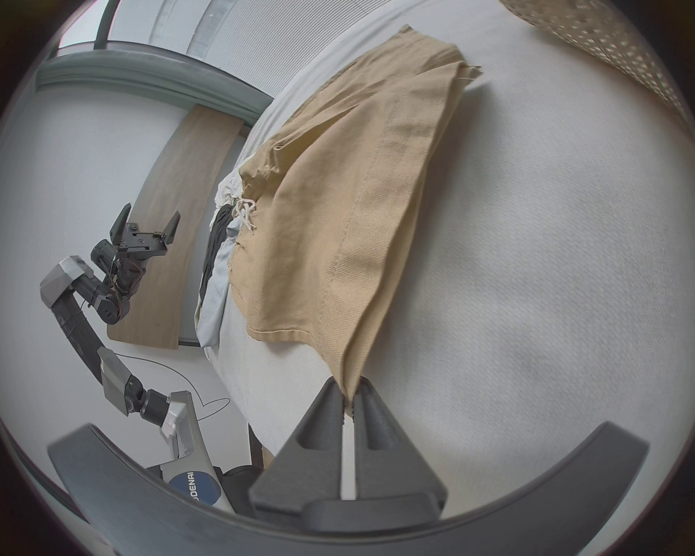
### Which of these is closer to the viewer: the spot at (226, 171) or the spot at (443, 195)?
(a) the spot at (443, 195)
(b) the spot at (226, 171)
a

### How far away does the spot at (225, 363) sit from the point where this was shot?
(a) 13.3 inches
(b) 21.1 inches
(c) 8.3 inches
a

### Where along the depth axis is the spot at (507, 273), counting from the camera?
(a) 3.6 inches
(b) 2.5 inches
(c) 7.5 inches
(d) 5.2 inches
b

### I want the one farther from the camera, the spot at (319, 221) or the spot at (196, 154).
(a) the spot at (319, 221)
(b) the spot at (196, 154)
b

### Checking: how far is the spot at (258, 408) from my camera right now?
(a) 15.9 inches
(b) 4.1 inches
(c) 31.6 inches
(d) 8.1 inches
d

